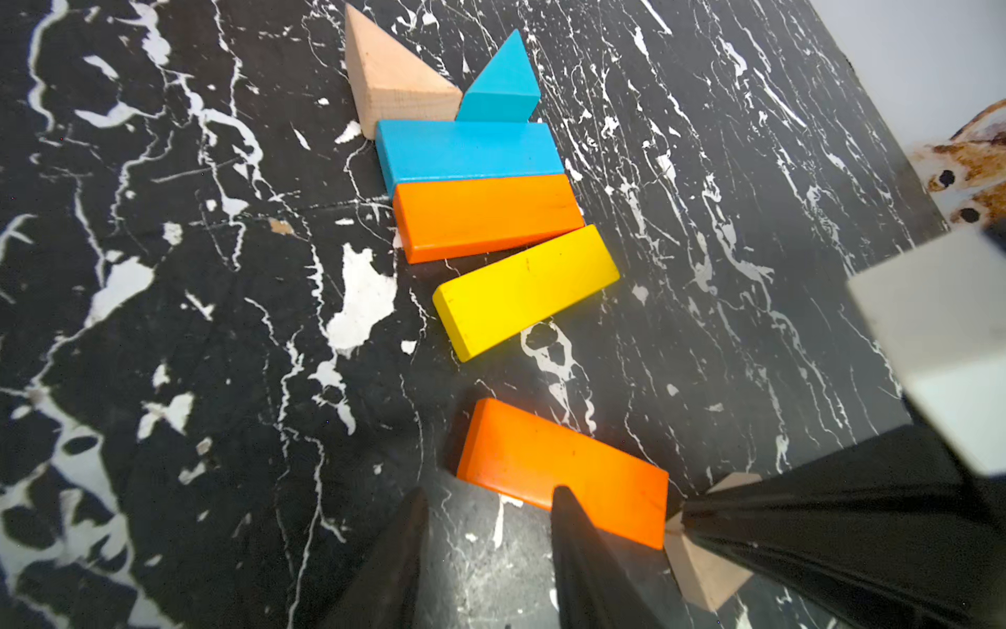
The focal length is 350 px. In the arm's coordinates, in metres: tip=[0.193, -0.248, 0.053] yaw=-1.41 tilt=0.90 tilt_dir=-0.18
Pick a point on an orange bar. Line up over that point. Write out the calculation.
Orange bar: at (522, 455)
Spot straight below the gripper: (453, 491)
Error right in the picture ≈ 0.024 m
Error up in the picture ≈ 0.011 m
Picture right, in the arm's axes = (cos(yaw), sin(yaw)) = (cos(-1.41), sin(-1.41)) = (0.160, -0.987)
Picture up, in the arm's axes = (-sin(yaw), cos(yaw)) = (0.987, 0.160)
Move = error right · picture right + error up · picture up = 0.024 · (0.160, -0.987) + 0.011 · (0.987, 0.160) = (0.015, -0.022) m
Goal = tip + move = (0.193, -0.248) + (0.015, -0.022) = (0.208, -0.270) m
Length of the move = √(0.015² + (-0.022)²) = 0.027 m
Already lined up (within 0.02 m)? 0.027 ≥ 0.02, so no
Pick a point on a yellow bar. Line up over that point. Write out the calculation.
Yellow bar: at (498, 300)
Spot straight below the gripper: (453, 491)
Error right in the picture ≈ 0.014 m
Error up in the picture ≈ 0.068 m
Picture right, in the arm's axes = (cos(yaw), sin(yaw)) = (cos(-1.41), sin(-1.41)) = (0.160, -0.987)
Picture up, in the arm's axes = (-sin(yaw), cos(yaw)) = (0.987, 0.160)
Move = error right · picture right + error up · picture up = 0.014 · (0.160, -0.987) + 0.068 · (0.987, 0.160) = (0.069, -0.003) m
Goal = tip + move = (0.193, -0.248) + (0.069, -0.003) = (0.262, -0.251) m
Length of the move = √(0.069² + (-0.003)²) = 0.069 m
Already lined up (within 0.02 m)? 0.069 ≥ 0.02, so no
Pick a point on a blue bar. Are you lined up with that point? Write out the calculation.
Blue bar: at (424, 151)
Spot straight below the gripper: (453, 491)
Error right in the picture ≈ -0.021 m
Error up in the picture ≈ 0.128 m
Picture right, in the arm's axes = (cos(yaw), sin(yaw)) = (cos(-1.41), sin(-1.41)) = (0.160, -0.987)
Picture up, in the arm's axes = (-sin(yaw), cos(yaw)) = (0.987, 0.160)
Move = error right · picture right + error up · picture up = -0.021 · (0.160, -0.987) + 0.128 · (0.987, 0.160) = (0.123, 0.041) m
Goal = tip + move = (0.193, -0.248) + (0.123, 0.041) = (0.316, -0.207) m
Length of the move = √(0.123² + 0.041²) = 0.130 m
Lined up (within 0.02 m)? 0.130 ≥ 0.02, so no
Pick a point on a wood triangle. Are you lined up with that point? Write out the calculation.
Wood triangle: at (400, 90)
Spot straight below the gripper: (453, 491)
Error right in the picture ≈ -0.034 m
Error up in the picture ≈ 0.140 m
Picture right, in the arm's axes = (cos(yaw), sin(yaw)) = (cos(-1.41), sin(-1.41)) = (0.160, -0.987)
Picture up, in the arm's axes = (-sin(yaw), cos(yaw)) = (0.987, 0.160)
Move = error right · picture right + error up · picture up = -0.034 · (0.160, -0.987) + 0.140 · (0.987, 0.160) = (0.133, 0.056) m
Goal = tip + move = (0.193, -0.248) + (0.133, 0.056) = (0.326, -0.192) m
Length of the move = √(0.133² + 0.056²) = 0.144 m
Lined up (within 0.02 m)? 0.144 ≥ 0.02, so no
